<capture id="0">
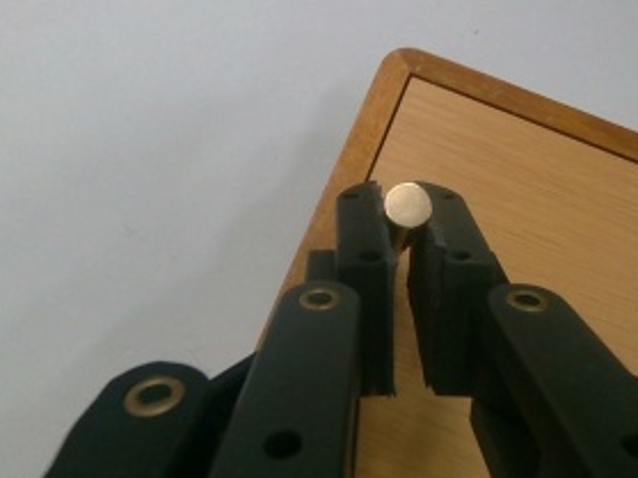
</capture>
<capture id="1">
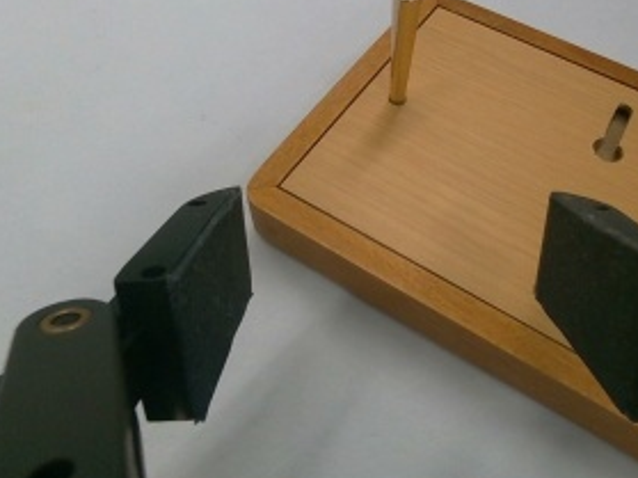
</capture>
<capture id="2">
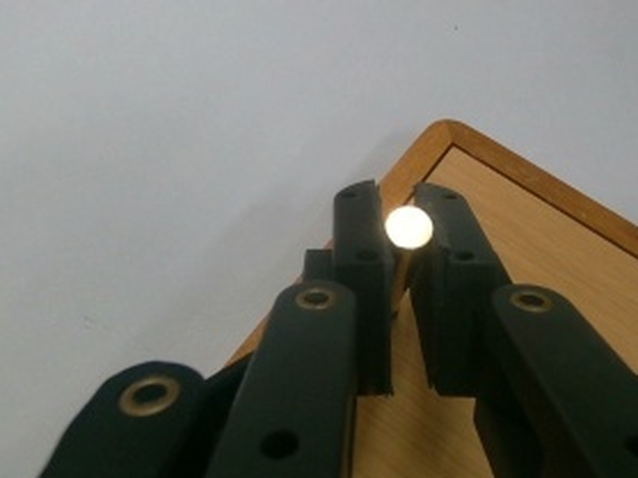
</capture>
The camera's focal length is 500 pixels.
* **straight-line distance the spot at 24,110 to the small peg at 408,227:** 12.9 cm
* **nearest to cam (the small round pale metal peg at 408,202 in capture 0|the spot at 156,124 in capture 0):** The small round pale metal peg at 408,202 in capture 0
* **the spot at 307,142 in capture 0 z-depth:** 17.5 cm
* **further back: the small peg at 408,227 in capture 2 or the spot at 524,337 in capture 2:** The small peg at 408,227 in capture 2
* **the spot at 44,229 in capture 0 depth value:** 15.1 cm
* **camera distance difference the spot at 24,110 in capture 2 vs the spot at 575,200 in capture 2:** 2.9 cm
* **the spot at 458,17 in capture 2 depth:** 19.2 cm
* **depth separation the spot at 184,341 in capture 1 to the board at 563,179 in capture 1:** 6.7 cm
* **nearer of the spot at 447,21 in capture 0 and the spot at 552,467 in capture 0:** The spot at 552,467 in capture 0
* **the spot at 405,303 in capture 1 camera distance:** 13.3 cm
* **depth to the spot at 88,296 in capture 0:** 14.2 cm
